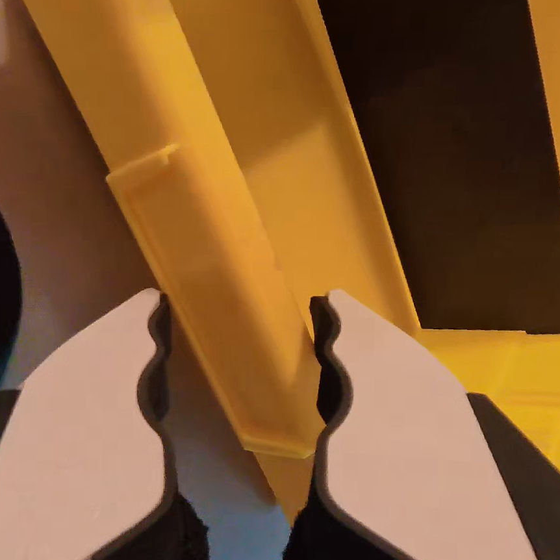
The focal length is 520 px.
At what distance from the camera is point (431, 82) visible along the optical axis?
0.728 ft

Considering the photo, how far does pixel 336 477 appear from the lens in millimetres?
75

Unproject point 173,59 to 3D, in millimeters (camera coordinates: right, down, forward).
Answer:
(-23, -45, 112)

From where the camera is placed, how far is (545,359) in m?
0.22

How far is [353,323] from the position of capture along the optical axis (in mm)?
114

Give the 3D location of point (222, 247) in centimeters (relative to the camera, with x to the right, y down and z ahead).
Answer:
(-1.3, -0.7, 11.8)

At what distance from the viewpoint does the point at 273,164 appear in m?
0.20

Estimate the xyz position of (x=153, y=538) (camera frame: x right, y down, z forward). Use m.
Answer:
(-0.017, 0.035, 0.066)

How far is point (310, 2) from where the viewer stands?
0.759ft

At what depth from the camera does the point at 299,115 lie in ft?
0.72

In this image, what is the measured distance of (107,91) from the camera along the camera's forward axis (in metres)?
0.12

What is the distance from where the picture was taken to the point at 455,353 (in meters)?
0.24
